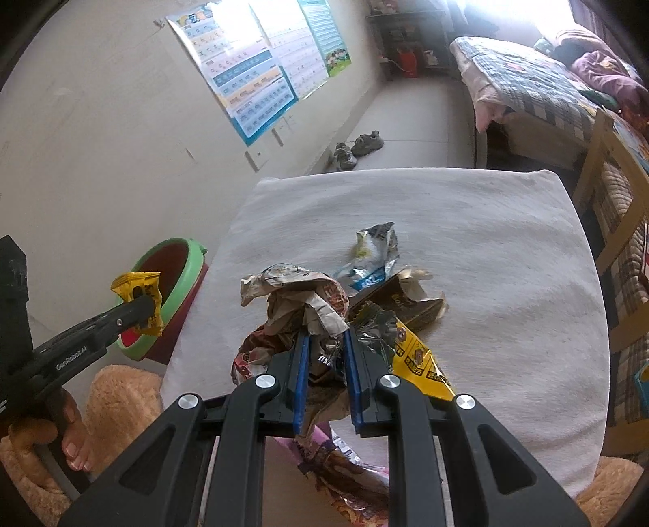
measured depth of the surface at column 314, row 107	99.5 centimetres.
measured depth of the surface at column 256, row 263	32.6 centimetres.
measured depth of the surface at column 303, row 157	100.1 centimetres.
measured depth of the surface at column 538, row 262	19.3 centimetres.
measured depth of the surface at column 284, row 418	6.3 centimetres.
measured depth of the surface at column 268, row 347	12.8 centimetres.
